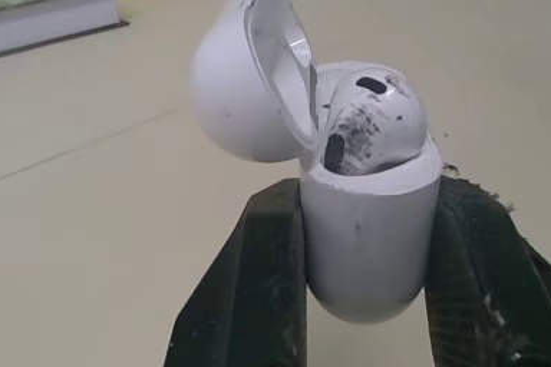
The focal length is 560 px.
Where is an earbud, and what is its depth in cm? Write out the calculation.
Location: (378, 121)
Edge pixels: (375, 68), (375, 172)
Size in pixels = 172 − 68 = 104 px
True size ≈ 1.5 cm
Depth = focal length × true size / size in pixels = 560 × 1.5 / 104 = 8.1 cm
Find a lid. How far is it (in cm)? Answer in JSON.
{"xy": [253, 73], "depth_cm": 7.1}
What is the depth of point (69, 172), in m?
0.273
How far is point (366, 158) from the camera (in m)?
0.075
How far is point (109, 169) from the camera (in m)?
0.276
